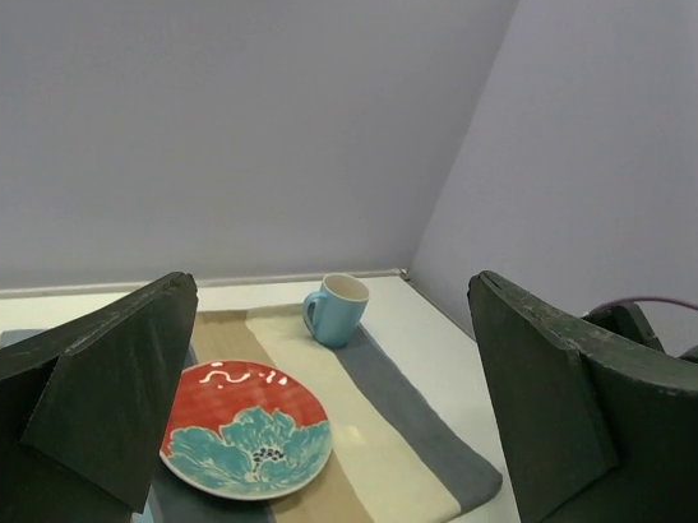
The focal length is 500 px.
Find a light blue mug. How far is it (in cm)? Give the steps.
Position in the image: (332, 309)
Edges: (315, 337), (354, 276)
Size in the image = √((354 − 315)² + (337 − 276)²) = 72 px
Actual size ≈ 11.8 cm
Distance = focal length × actual size / size in the image = 500 × 11.8 / 72 = 81.9 cm
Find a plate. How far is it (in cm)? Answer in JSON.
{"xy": [248, 436], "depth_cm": 59.5}
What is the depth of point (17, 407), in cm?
7.2
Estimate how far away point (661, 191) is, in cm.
79.7
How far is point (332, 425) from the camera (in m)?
0.661
